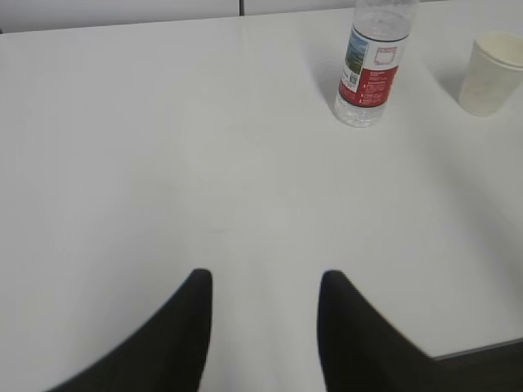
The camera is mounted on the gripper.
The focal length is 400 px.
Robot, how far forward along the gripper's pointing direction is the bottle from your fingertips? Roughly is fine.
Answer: 34 centimetres ahead.
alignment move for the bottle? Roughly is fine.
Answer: Move 11 centimetres to the right and 3 centimetres up to align with the bottle.
